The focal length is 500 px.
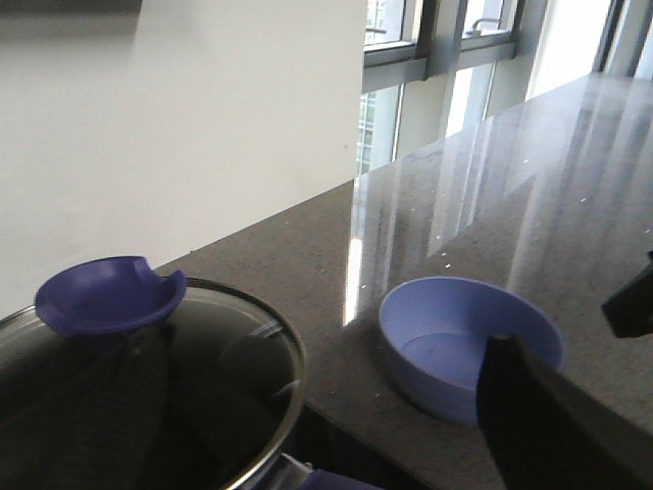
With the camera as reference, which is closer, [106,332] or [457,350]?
[106,332]

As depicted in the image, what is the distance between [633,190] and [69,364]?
37.30 inches

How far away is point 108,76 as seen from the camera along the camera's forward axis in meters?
0.47

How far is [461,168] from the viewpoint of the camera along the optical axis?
95.1 centimetres

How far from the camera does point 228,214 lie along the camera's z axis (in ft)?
2.13

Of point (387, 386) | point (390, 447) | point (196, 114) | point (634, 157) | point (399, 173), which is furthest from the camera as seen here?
point (634, 157)

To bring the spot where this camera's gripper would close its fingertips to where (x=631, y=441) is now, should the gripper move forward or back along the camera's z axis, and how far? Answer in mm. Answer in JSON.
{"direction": "back", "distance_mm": 43}

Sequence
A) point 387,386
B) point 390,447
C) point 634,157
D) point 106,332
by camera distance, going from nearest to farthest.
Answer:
point 106,332 → point 390,447 → point 387,386 → point 634,157

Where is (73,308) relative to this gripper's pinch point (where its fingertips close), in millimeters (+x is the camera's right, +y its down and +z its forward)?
(-115, 5, 115)

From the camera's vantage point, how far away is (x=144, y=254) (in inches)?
22.22

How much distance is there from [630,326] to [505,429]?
8.91 inches

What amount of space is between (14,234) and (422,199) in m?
0.56

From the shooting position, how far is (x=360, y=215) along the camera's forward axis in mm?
743

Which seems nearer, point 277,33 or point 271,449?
point 271,449

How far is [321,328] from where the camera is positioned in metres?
0.51

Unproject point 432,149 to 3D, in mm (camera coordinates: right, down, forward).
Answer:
(218, -156, 1045)

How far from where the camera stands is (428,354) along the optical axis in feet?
1.52

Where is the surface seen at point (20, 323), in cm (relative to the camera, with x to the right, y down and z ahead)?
(-16.4, 5.3, 27.2)

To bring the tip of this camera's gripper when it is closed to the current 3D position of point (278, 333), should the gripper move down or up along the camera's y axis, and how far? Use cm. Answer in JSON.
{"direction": "down", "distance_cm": 2.8}

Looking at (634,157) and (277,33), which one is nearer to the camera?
(277,33)

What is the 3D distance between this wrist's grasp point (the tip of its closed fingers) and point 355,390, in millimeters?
344

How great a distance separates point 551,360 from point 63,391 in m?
0.40

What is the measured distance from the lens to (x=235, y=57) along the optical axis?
0.57m

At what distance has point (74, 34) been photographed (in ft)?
1.42

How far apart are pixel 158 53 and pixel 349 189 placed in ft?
1.32

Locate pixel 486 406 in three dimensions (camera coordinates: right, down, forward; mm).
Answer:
(34, 39, 110)

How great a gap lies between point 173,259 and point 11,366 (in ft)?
1.15
